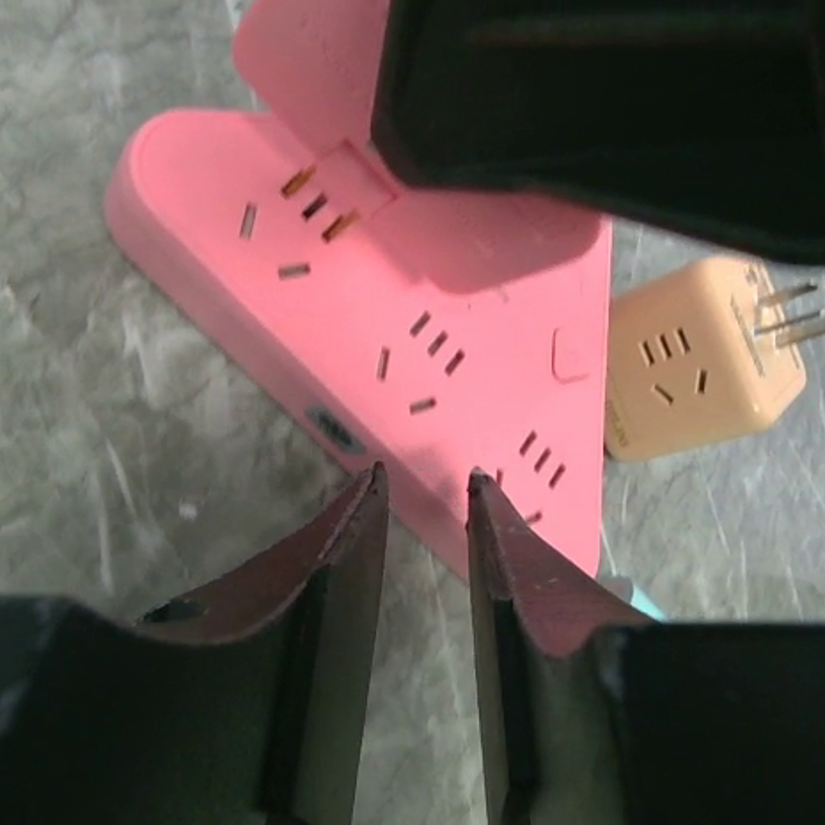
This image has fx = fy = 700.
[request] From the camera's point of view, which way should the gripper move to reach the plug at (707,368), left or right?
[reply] right
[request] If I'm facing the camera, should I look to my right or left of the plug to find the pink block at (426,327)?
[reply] right
